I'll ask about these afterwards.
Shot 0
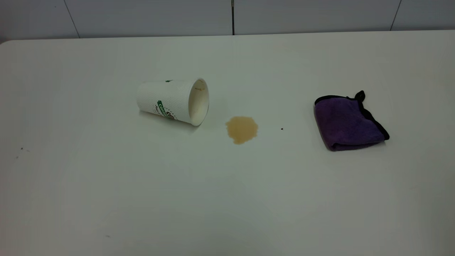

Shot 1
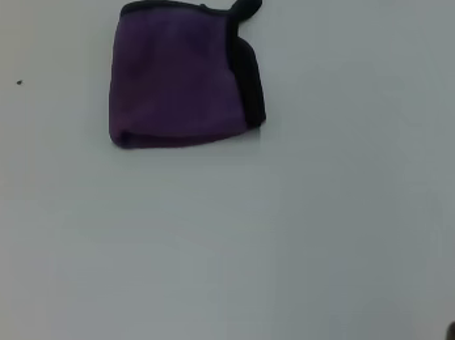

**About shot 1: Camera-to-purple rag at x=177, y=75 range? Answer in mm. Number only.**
576

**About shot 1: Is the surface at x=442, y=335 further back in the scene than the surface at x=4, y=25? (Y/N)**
N.

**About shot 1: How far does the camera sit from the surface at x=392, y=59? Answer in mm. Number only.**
606

